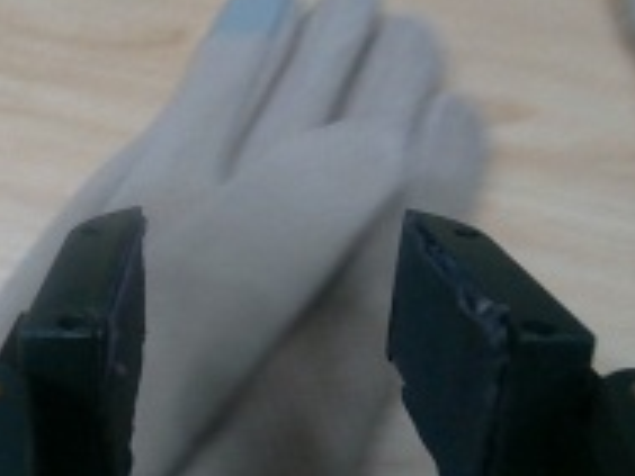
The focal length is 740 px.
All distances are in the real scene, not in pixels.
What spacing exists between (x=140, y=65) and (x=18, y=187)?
1.98 inches

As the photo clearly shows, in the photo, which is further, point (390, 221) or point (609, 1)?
point (609, 1)

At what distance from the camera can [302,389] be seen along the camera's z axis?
12.0 centimetres

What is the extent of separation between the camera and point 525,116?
0.188 metres

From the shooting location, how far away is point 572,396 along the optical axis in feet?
0.250

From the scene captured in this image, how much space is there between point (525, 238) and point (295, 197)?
5.4cm

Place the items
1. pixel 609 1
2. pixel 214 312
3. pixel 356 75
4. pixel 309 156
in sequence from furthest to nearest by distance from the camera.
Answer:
pixel 609 1 > pixel 356 75 > pixel 309 156 > pixel 214 312

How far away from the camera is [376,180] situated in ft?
0.466

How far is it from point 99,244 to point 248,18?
0.112 metres

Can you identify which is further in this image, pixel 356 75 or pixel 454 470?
pixel 356 75

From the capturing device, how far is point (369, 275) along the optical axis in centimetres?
13.8

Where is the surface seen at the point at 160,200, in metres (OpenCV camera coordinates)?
(-0.033, -0.008, 0.152)

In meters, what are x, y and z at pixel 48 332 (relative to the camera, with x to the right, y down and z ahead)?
(-0.026, 0.009, 0.068)

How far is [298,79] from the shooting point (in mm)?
174

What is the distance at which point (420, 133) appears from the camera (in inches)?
6.80

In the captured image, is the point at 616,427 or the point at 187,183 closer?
the point at 616,427

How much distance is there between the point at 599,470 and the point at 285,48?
134 millimetres

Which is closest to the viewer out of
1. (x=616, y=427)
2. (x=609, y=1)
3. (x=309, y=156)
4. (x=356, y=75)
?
(x=616, y=427)

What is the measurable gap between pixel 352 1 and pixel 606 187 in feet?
0.243

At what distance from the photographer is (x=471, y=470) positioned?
0.079 metres

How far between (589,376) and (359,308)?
6.0 centimetres

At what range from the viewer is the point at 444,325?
86mm

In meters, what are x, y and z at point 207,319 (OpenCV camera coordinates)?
(-0.019, 0.014, 0.125)
